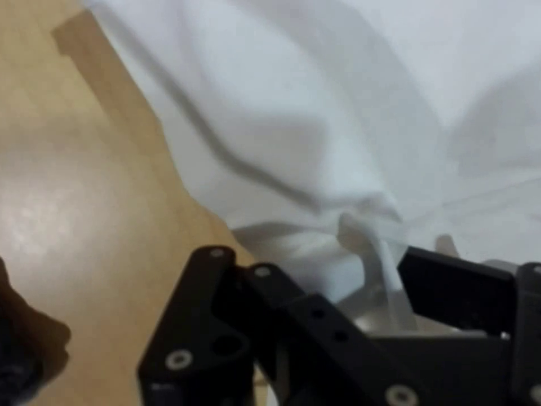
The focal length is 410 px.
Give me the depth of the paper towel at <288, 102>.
About 15.1 centimeters.
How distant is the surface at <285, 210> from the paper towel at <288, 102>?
About 4.0 centimeters apart.
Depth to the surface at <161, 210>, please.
I'd estimate 18.7 centimeters.
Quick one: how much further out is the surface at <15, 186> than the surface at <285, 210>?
3.1 centimeters more distance.
